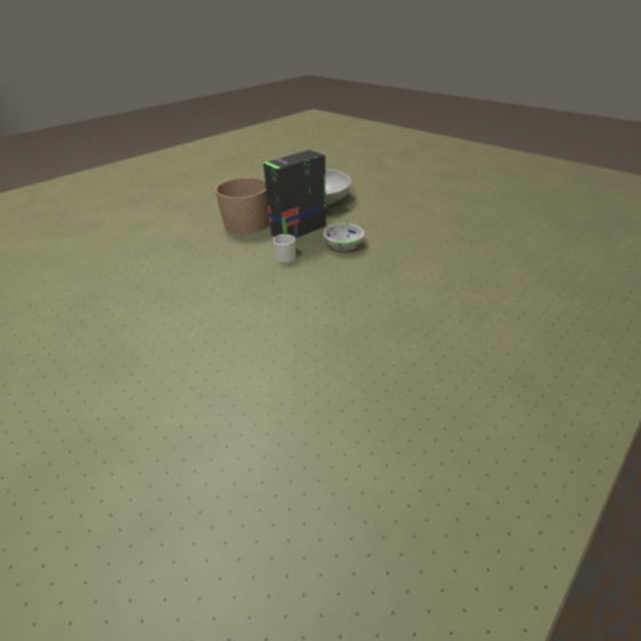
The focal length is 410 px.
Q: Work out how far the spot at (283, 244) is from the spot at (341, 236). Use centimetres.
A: 9.7
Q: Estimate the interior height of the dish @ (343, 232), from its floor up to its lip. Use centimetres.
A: 1.6
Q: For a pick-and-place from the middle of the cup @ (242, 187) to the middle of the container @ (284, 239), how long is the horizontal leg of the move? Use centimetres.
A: 13.7
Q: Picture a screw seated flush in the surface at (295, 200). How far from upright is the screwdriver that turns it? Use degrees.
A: 90
